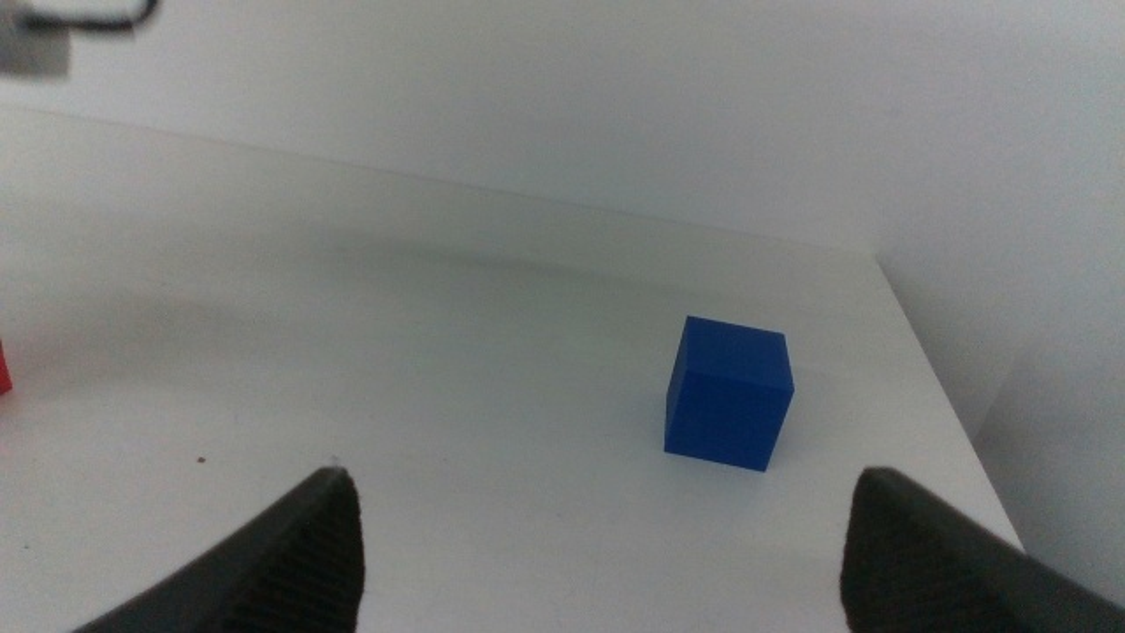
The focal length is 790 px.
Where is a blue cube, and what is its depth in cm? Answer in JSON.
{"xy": [732, 377], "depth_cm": 35.6}
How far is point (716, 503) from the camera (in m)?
0.360
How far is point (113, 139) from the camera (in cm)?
61.1
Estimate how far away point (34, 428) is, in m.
0.339
